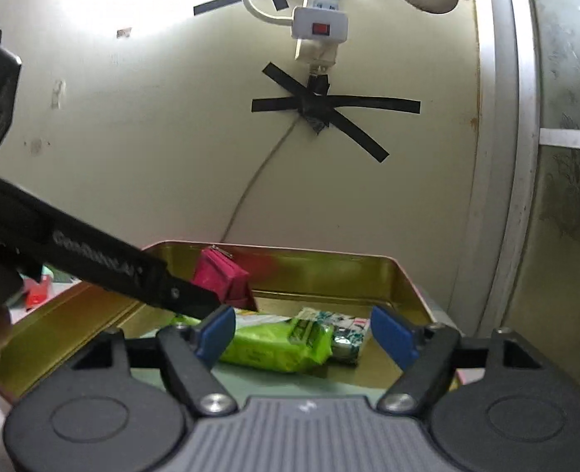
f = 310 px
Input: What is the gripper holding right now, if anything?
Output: Nothing, it looks empty
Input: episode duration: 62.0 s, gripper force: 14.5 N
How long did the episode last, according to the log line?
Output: The episode lasted 62.0 s.
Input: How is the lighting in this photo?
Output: Bright and fairly even
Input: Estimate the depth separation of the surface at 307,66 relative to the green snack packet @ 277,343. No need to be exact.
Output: 164 millimetres
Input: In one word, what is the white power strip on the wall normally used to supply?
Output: Electricity
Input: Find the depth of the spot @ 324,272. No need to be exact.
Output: 334 millimetres
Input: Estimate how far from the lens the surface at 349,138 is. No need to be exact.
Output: 388 millimetres
